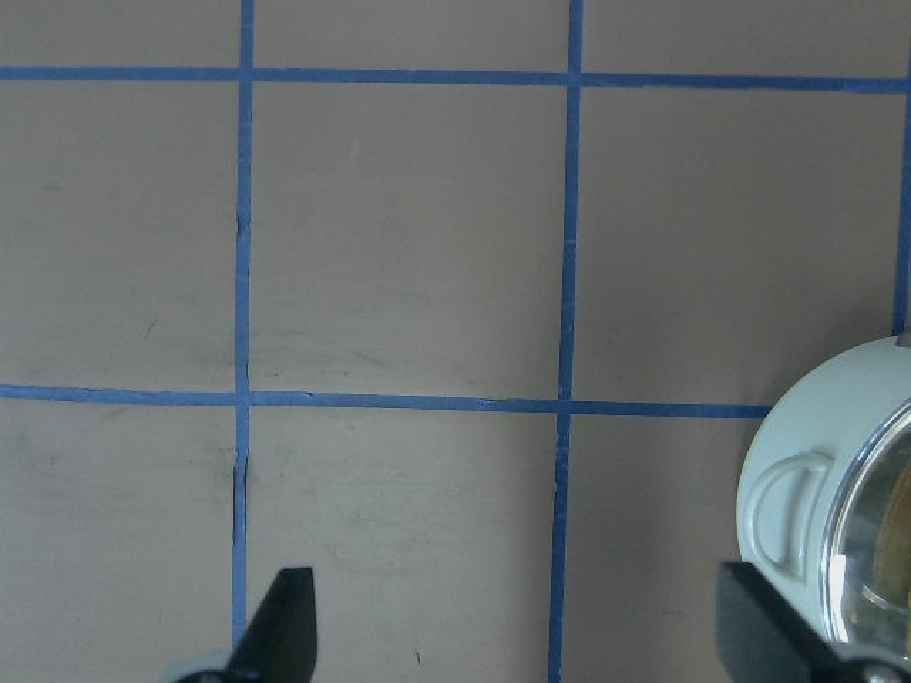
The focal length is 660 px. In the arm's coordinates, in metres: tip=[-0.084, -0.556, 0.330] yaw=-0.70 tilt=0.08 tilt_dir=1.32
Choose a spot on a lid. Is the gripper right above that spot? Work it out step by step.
Lid: pixel (869, 539)
Spot straight below the gripper: (492, 408)
Offset right in the image ≈ 0.211 m
Offset up in the image ≈ -0.061 m
Image right, in the arm's axes = (cos(yaw), sin(yaw)) = (cos(-0.70), sin(-0.70)) = (0.765, -0.644)
Image up, in the arm's axes = (-sin(yaw), cos(yaw)) = (0.644, 0.765)
Move = offset right × image right + offset up × image up = 0.211 × (0.765, -0.644) + (-0.061) × (0.644, 0.765) = (0.122, -0.183) m
New position = tip + move = (-0.084, -0.556) + (0.122, -0.183) = (0.038, -0.739) m
Length of the move = √(0.122² + (-0.183)²) = 0.220 m
Lined up (within 0.02 m)? 0.220 ≥ 0.02, so no
